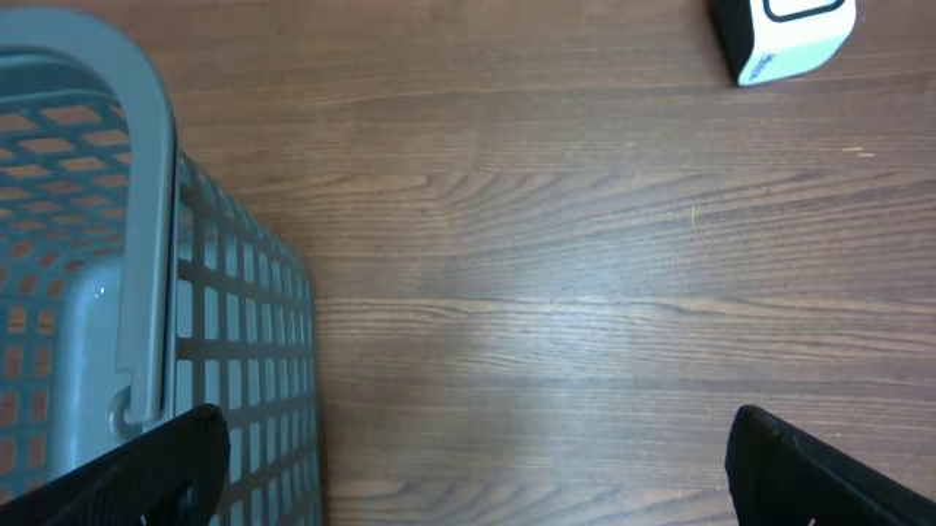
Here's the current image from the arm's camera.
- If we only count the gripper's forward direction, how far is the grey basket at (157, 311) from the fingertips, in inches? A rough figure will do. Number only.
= 3
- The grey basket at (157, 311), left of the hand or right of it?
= left
